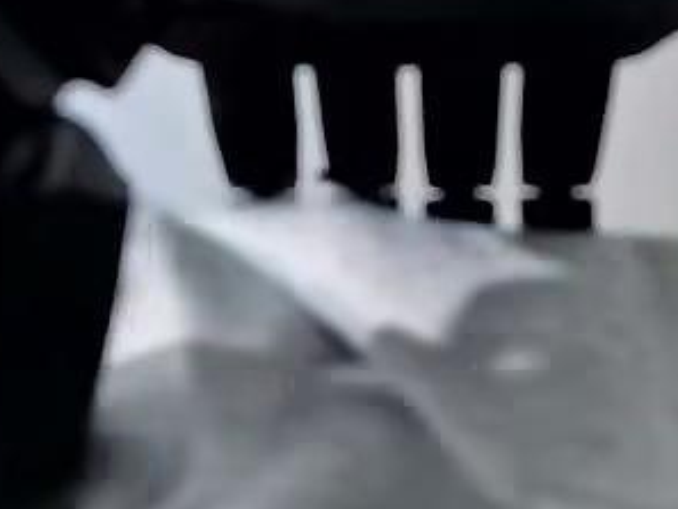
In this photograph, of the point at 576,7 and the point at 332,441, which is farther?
the point at 332,441

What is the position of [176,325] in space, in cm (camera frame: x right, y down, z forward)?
(-2.1, 0.9, 9.5)

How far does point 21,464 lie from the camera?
0.08 meters

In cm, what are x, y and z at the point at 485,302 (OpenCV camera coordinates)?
(2.2, 0.7, 10.3)

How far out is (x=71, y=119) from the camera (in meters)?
0.07

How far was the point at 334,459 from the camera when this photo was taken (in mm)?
108

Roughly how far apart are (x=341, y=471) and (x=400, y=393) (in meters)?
0.01

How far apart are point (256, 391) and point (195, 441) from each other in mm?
10

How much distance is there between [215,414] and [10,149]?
0.159ft

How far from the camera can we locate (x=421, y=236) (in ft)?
0.33

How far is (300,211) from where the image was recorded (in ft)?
0.35

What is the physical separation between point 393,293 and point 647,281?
4.4 cm

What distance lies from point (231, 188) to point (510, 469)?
6.2 centimetres

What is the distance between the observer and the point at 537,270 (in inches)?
4.14

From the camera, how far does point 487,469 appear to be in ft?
0.35

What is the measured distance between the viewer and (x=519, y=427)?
0.350ft

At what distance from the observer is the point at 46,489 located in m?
0.08

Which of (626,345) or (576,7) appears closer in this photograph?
(576,7)

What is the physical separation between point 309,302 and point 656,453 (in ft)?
0.20

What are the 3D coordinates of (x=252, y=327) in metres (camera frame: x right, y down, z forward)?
(-0.012, 0.010, 0.100)
